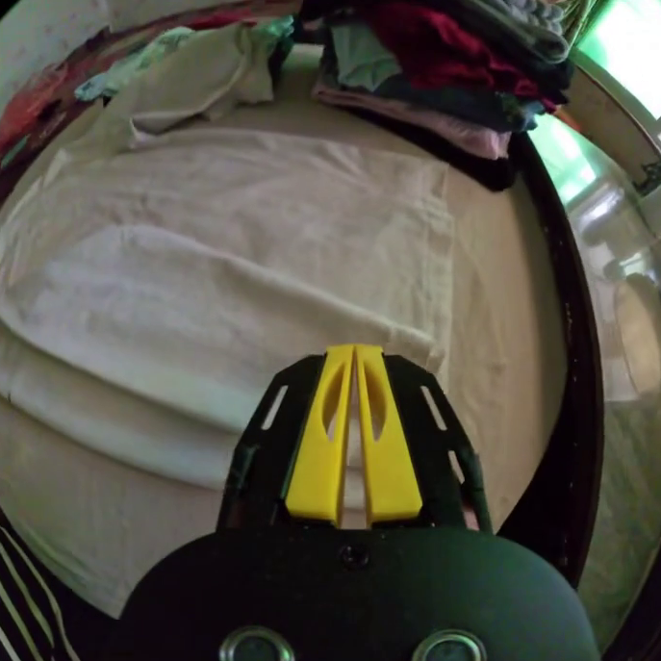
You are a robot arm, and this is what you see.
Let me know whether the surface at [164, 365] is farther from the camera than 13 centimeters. Yes.
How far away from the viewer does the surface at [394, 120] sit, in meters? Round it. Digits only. 0.29
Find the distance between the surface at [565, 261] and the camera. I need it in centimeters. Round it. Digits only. 23
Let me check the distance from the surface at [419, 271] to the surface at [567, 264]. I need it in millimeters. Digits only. 192
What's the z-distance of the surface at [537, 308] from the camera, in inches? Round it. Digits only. 9
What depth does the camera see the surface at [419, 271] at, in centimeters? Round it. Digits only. 23
